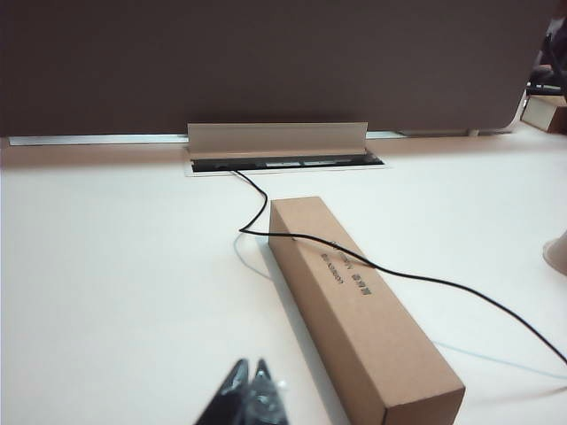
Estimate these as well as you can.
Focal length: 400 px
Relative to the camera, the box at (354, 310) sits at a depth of 34.3 cm.
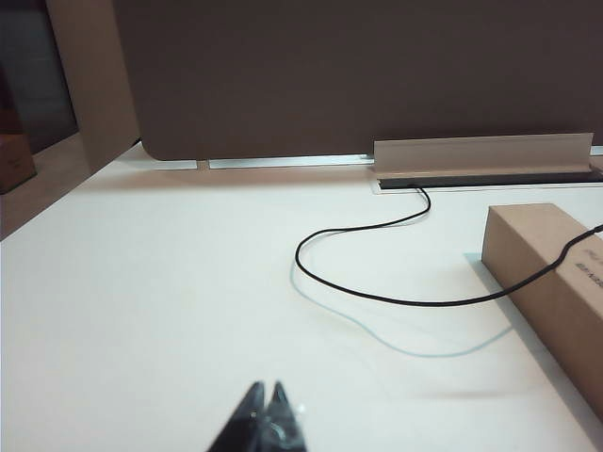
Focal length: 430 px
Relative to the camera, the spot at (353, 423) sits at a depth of 28.5 cm.
